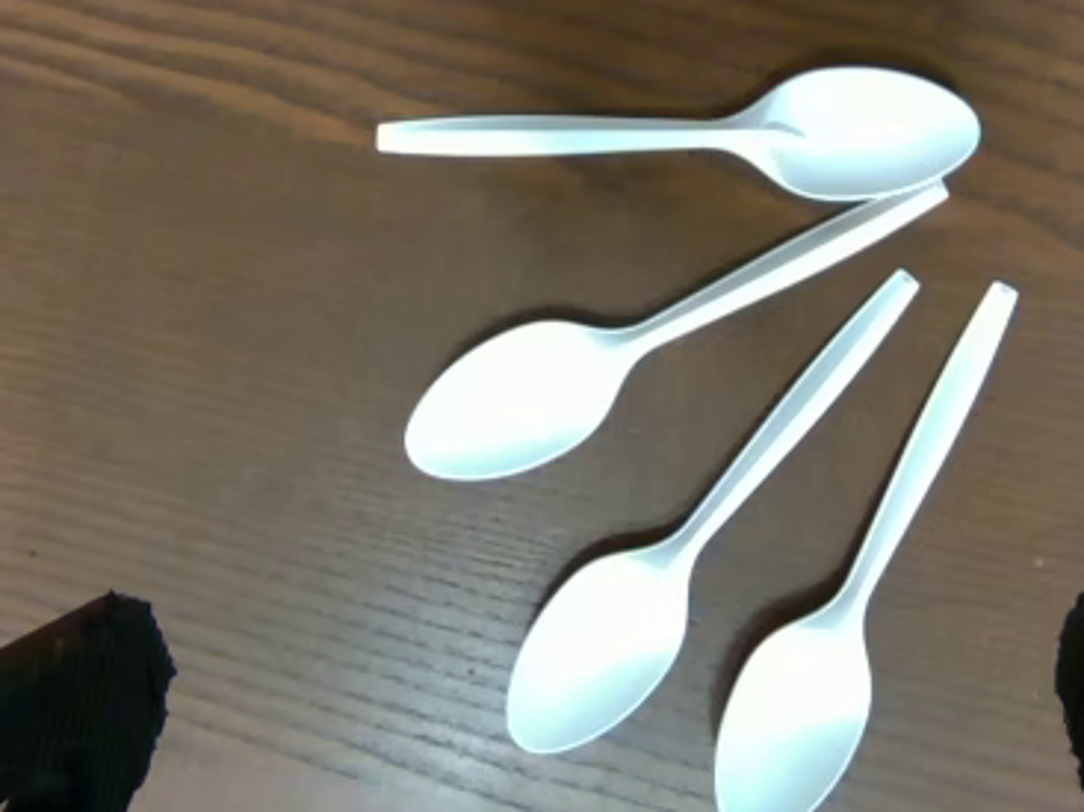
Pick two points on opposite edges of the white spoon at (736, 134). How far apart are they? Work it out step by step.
Real size ≈ 17.0 cm
Opposite edges: (379, 134), (979, 134)
Size in pixels = 979 - 379 = 600 px
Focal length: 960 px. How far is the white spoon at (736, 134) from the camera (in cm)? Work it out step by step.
Depth = focal length * real size / size in pixels = 960 * 17.0 / 600 = 27.2 cm
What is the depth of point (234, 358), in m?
0.278
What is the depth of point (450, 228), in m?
0.279
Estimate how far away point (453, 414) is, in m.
0.269
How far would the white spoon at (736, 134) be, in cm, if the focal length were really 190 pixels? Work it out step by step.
Depth = focal length * real size / size in pixels = 190 * 17.0 / 600 = 5.4 cm
